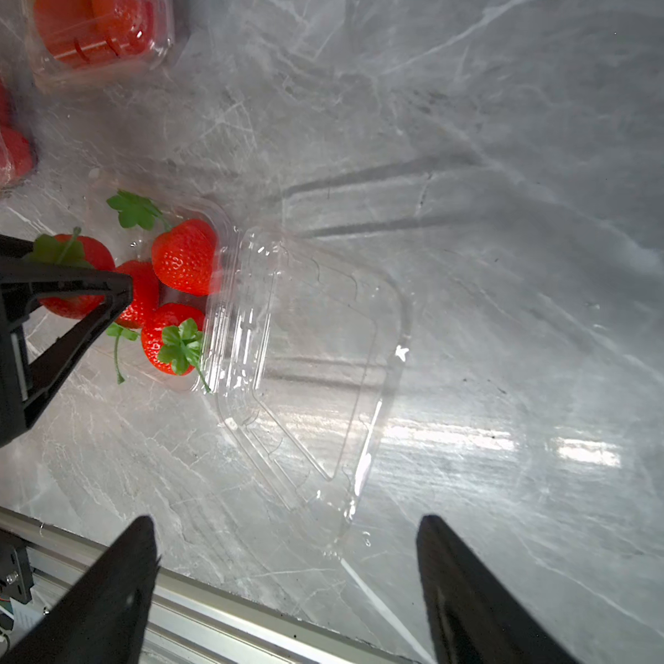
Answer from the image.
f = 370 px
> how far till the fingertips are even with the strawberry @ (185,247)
12.9 centimeters.
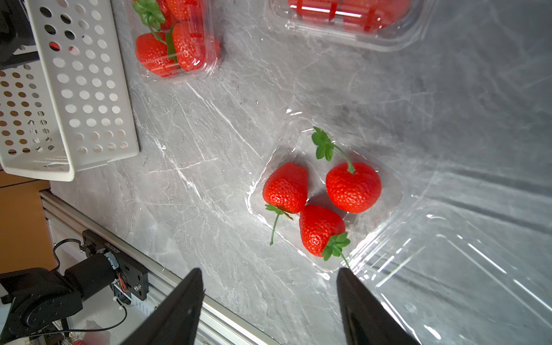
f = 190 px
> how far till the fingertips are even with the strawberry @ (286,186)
8.0 centimeters.
